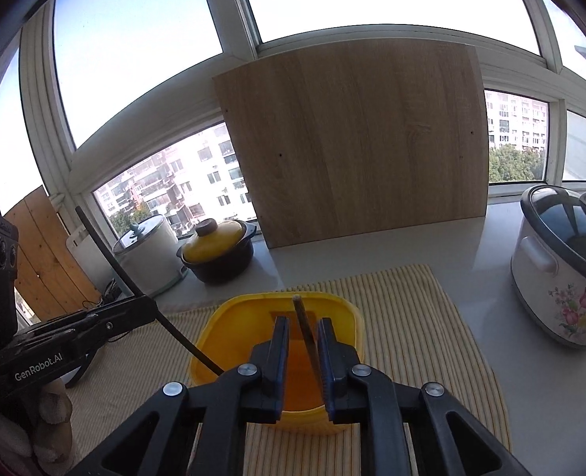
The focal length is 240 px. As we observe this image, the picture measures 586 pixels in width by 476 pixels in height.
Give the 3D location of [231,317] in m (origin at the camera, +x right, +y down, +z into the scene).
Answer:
(-0.064, 0.081, 0.234)

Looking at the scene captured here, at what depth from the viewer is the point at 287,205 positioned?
1.695 feet

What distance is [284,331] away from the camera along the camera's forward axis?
10.6cm

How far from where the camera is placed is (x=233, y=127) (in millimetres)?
444

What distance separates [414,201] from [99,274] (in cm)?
97.3

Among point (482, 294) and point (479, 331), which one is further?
point (482, 294)

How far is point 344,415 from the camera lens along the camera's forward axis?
0.061 m

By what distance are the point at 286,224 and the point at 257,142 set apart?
0.190m

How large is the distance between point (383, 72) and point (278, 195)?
0.336 m

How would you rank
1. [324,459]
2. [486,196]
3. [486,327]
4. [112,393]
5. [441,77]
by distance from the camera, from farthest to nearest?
[486,196] → [441,77] → [112,393] → [486,327] → [324,459]

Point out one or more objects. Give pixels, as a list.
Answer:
- flowered rice cooker (565, 269)

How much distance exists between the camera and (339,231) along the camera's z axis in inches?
21.05

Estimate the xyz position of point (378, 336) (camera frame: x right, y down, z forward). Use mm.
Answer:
(119, 135, 303)

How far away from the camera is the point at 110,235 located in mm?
705

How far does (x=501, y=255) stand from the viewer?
0.348m

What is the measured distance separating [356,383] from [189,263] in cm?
46.4

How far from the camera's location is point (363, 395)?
0.216 ft

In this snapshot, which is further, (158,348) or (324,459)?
(158,348)
